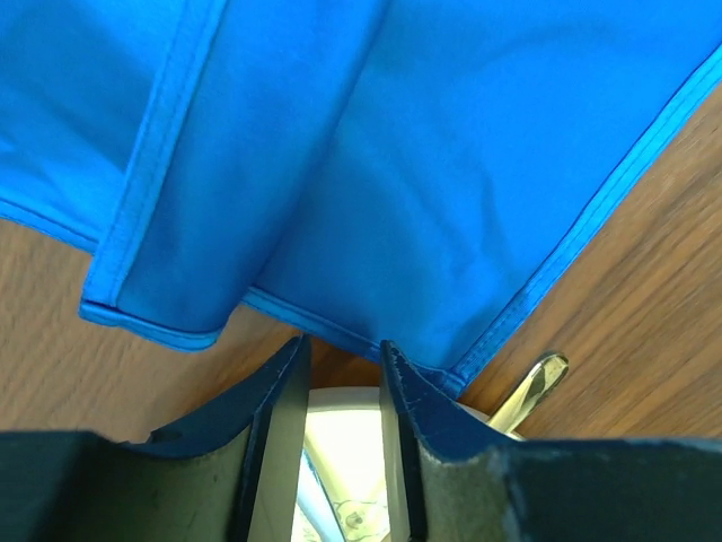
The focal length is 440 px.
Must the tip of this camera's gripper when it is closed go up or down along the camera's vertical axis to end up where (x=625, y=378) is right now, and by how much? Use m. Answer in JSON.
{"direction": "down", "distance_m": 0.019}

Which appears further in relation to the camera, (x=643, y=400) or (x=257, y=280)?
(x=643, y=400)

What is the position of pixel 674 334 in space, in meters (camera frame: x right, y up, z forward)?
(0.121, -0.024, 0.173)

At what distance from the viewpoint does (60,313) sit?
155 mm

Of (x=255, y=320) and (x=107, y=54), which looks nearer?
(x=107, y=54)

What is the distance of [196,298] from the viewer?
0.124 metres

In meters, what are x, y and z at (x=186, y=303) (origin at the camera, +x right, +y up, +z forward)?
(-0.051, -0.008, 0.123)

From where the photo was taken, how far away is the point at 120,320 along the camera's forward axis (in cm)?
11.7

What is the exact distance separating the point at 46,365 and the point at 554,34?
0.205 metres

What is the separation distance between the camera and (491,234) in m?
0.147

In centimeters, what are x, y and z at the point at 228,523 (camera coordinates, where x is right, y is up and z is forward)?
(-2.0, -3.5, 6.1)

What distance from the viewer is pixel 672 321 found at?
0.170 metres

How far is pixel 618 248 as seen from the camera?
0.502 ft

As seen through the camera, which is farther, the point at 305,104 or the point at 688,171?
the point at 688,171

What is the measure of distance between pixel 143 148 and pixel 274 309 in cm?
6.9

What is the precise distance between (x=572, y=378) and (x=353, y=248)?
109mm

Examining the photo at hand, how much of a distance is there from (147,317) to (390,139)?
8.6 centimetres

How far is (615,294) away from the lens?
0.532ft

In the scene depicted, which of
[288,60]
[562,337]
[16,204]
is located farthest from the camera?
[562,337]

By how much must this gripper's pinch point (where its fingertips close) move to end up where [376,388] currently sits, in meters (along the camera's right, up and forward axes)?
(0.011, -0.021, 0.027)

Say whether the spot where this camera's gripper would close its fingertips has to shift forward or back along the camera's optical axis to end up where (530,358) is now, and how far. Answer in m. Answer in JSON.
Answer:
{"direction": "forward", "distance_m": 0.027}

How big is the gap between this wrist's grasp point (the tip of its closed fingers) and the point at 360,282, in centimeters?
2.3

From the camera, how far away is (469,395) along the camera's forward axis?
0.183 meters

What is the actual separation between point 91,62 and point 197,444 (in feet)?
0.333

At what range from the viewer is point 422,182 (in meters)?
0.137

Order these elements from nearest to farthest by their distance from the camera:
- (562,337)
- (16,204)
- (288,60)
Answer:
(288,60) < (16,204) < (562,337)
